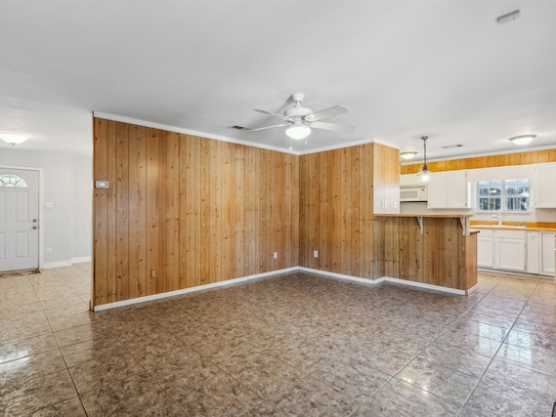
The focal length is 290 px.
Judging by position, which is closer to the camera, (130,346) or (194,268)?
(130,346)

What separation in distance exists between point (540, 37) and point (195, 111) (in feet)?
11.2

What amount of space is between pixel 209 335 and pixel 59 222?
220 inches

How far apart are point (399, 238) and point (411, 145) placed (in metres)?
1.94

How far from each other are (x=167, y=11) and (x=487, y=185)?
735 cm

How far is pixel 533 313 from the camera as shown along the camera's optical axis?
3.90 metres

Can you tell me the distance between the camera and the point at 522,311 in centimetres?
400

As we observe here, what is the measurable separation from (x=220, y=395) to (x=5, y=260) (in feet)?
21.0

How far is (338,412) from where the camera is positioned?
1.97 m

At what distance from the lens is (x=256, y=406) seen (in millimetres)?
2007

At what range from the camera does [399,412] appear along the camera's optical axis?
1.98 metres

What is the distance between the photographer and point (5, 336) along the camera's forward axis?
2993mm

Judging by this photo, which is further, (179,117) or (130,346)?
(179,117)

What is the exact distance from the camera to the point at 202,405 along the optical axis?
6.59ft

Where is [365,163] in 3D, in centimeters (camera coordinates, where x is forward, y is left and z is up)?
(543, -159, 82)

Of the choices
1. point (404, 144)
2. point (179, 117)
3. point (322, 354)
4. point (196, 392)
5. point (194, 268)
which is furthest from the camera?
point (404, 144)

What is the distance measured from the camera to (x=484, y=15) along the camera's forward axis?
2.03 m

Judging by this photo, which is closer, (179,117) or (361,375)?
(361,375)

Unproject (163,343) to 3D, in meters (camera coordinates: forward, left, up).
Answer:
(2.92, 1.16, -1.37)

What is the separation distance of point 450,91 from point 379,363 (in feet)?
9.51

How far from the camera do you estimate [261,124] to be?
444cm

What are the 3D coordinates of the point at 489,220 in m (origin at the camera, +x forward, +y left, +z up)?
(6.78, -4.69, -0.26)

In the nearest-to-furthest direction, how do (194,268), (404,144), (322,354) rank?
(322,354)
(194,268)
(404,144)
